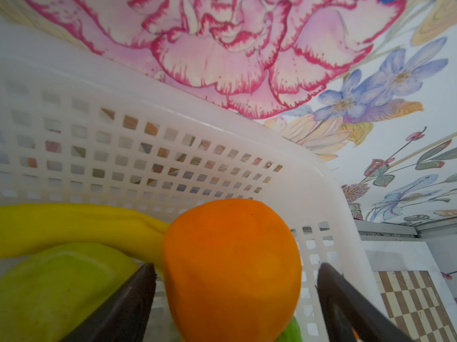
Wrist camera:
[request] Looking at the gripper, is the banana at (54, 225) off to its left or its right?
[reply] I'd say left.
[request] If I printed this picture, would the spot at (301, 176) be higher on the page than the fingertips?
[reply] Yes.
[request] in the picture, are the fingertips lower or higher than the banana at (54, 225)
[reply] The fingertips are lower in the picture.
